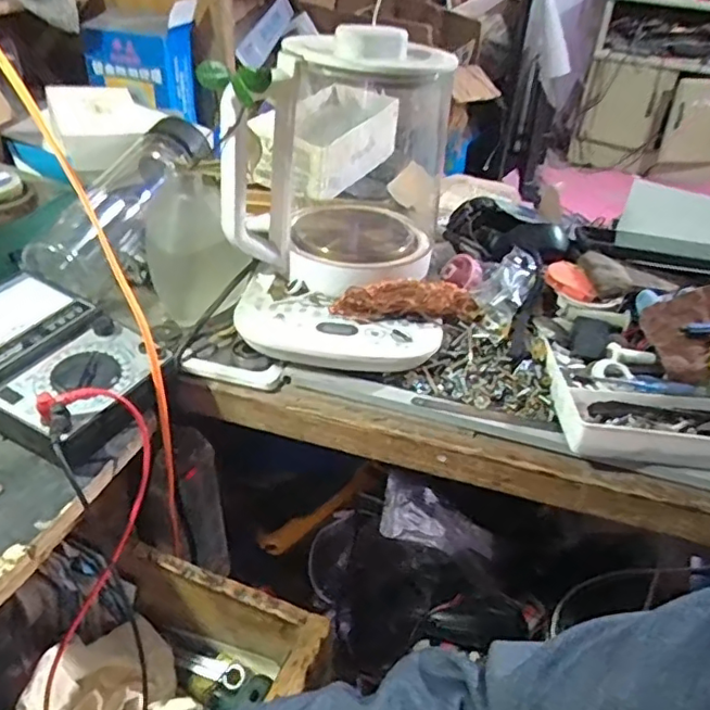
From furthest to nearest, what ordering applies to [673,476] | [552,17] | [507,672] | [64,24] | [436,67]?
[552,17] → [64,24] → [436,67] → [673,476] → [507,672]

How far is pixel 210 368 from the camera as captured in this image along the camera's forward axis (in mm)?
502

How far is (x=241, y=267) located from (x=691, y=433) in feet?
1.200

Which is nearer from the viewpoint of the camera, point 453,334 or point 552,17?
point 453,334

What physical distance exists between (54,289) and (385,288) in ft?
0.860

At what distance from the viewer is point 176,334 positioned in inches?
21.27

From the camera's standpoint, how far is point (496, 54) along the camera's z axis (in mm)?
1883

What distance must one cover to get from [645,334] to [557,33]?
181.4 cm

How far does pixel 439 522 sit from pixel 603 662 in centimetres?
45.0

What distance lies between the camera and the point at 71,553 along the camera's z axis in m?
0.471

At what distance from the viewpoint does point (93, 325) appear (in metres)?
0.480

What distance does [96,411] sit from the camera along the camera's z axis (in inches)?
16.57

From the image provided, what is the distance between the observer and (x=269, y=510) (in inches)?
33.48

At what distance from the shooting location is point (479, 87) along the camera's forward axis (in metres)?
1.729

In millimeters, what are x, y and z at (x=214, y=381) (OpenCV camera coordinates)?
(-111, 21, 498)

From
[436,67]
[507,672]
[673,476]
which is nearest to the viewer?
[507,672]

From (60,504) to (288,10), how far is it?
1.523 metres

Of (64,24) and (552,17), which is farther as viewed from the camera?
(552,17)

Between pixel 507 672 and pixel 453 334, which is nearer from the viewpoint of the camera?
pixel 507 672

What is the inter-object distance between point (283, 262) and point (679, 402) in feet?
1.066

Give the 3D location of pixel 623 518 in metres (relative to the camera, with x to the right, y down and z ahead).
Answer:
(0.187, 0.114, 0.439)

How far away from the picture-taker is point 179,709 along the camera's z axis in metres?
0.438

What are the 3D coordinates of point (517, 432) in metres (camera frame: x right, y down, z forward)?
(0.117, 0.056, 0.457)
